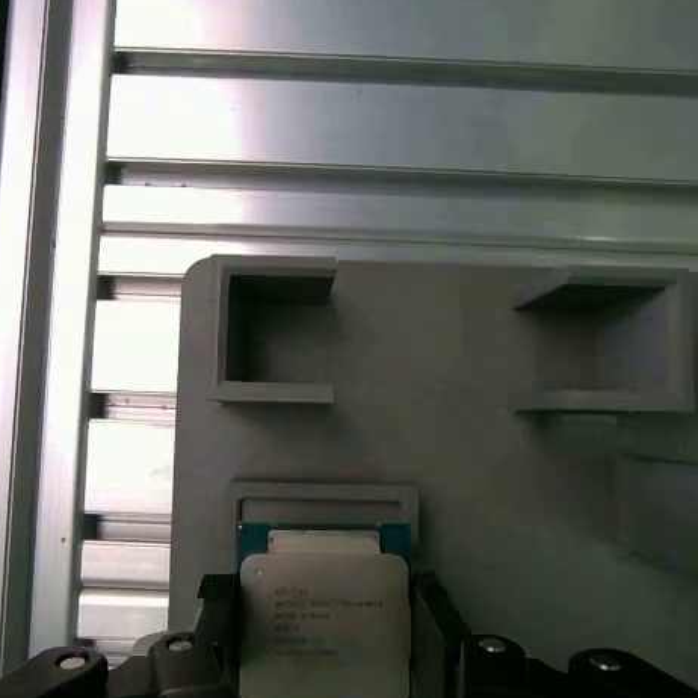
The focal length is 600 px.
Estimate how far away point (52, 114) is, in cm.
20.8
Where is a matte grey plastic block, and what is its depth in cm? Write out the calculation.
Position in the image: (608, 327)
Endpoints: (531, 339), (691, 339)
Size in the image = 691 - 531 = 160 px
Physical size: about 4.7 cm
Depth = focal length * physical size / size in the image = 600 * 4.7 / 160 = 17.6 cm
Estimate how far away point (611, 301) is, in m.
0.176
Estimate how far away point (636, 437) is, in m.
0.192
